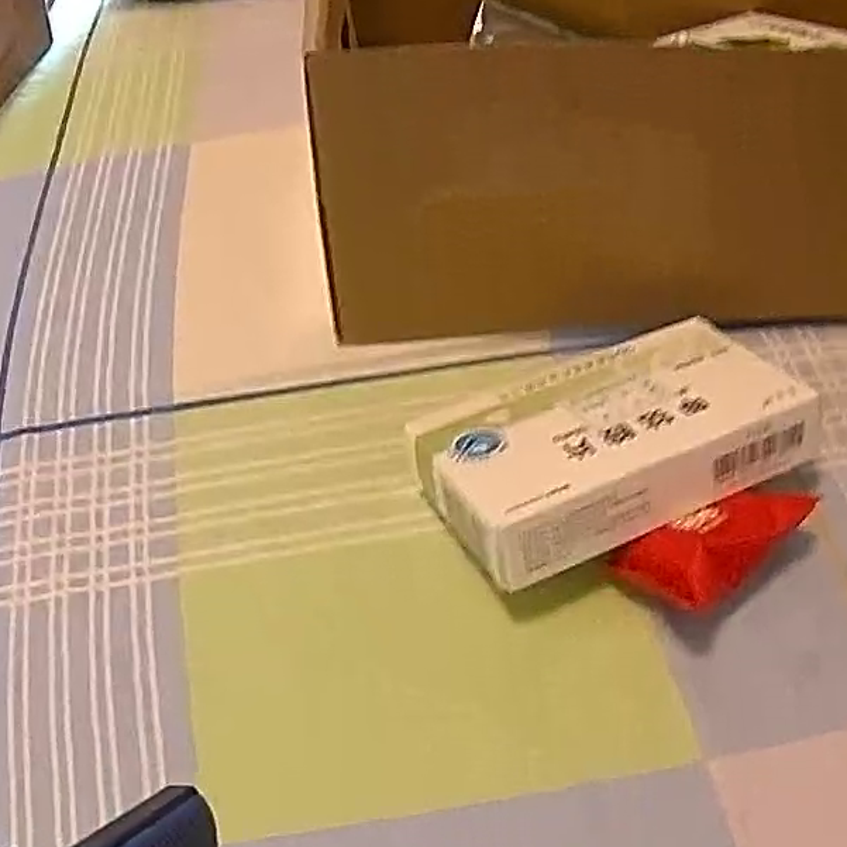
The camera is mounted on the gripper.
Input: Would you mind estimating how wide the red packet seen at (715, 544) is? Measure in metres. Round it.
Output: ~0.03 m
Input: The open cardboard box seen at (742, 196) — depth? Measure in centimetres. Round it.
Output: ~35 cm
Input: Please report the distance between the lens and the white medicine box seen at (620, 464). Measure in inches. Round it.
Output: ~12 in
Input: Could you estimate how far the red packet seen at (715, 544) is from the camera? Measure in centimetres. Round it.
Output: ~32 cm
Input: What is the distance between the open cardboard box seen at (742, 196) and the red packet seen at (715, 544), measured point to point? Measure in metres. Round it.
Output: ~0.13 m
